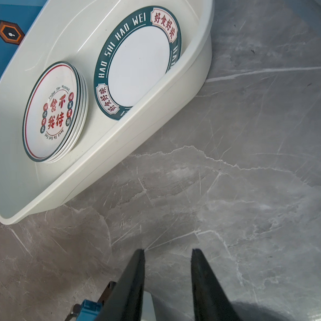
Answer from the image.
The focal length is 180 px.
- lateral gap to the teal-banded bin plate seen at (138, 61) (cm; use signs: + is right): -4.4
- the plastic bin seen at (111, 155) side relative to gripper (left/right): left
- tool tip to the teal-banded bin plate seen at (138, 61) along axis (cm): 27.7
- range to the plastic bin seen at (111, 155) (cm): 25.1
